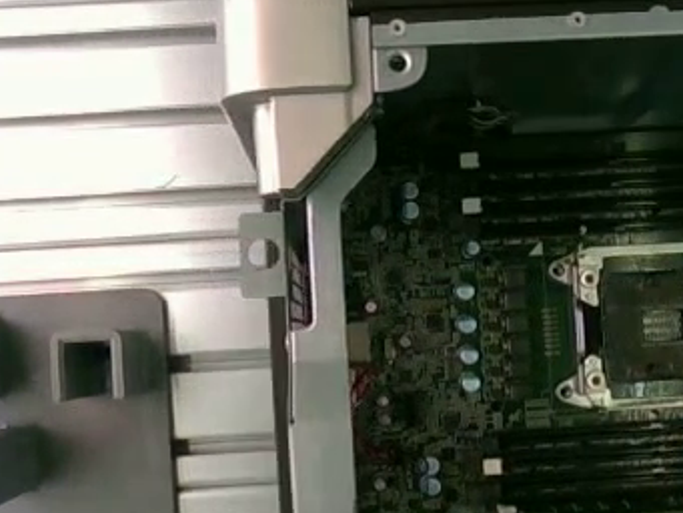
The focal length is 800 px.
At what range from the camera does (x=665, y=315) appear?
36.1 centimetres

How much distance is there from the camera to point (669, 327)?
360 millimetres

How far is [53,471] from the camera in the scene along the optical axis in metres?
0.368

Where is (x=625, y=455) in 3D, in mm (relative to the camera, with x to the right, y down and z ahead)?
(130, 91, 354)

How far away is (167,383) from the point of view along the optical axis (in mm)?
374

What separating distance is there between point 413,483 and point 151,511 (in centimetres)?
12.4

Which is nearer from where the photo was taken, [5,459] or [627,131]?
[5,459]

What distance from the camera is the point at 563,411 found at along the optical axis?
357 mm

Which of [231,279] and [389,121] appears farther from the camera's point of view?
[231,279]

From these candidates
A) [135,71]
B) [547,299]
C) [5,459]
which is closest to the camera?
[5,459]

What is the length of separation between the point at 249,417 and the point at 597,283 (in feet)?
0.572

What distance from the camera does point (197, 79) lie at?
0.391 m

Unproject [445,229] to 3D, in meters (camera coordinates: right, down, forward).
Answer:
(0.048, -0.012, 0.365)

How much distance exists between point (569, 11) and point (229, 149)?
20.4 cm

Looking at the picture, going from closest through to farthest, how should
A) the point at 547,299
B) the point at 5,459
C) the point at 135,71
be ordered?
the point at 5,459
the point at 547,299
the point at 135,71

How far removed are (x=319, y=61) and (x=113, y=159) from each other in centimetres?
19.9

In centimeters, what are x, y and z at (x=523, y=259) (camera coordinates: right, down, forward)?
(8.4, 0.2, 36.5)

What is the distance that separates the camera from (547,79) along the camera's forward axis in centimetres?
27.4

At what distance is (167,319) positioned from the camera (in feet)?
1.248

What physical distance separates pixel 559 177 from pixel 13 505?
0.297 m

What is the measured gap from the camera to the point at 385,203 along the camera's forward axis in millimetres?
367

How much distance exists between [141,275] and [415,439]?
0.497ft

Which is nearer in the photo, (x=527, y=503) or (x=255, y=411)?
(x=527, y=503)
